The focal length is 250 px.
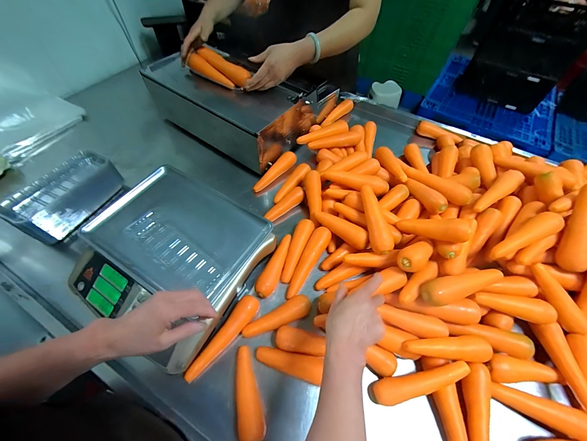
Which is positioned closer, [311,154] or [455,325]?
[455,325]

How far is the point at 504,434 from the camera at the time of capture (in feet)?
1.50

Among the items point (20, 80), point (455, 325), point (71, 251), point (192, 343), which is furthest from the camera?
point (20, 80)

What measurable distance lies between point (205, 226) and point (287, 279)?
22.2 cm

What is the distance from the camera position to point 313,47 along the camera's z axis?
0.68m

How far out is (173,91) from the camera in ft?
2.34

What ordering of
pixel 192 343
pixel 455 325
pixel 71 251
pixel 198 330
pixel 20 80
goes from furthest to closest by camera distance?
pixel 20 80 > pixel 71 251 > pixel 455 325 > pixel 192 343 > pixel 198 330

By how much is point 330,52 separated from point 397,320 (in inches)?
28.45

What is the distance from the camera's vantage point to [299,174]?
0.73 metres

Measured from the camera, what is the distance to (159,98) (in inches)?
31.06

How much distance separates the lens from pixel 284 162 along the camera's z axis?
2.531ft

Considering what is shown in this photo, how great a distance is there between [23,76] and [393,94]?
2.53 m

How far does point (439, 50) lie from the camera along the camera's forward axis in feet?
6.78

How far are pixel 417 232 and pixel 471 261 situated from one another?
0.16 m

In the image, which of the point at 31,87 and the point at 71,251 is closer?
the point at 71,251

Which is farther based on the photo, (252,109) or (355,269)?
(252,109)

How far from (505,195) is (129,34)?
4.546 feet

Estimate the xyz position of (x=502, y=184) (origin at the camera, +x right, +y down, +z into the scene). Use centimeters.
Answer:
(51.9, -9.0, 61.3)

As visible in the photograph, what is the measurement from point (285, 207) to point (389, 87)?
2.25 m

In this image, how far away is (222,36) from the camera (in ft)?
3.69

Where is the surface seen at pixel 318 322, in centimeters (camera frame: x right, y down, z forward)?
(5.0, 20.6, 49.8)

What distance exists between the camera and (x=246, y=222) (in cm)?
55.2

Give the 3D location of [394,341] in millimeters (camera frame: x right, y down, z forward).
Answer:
(194, 232, 471)
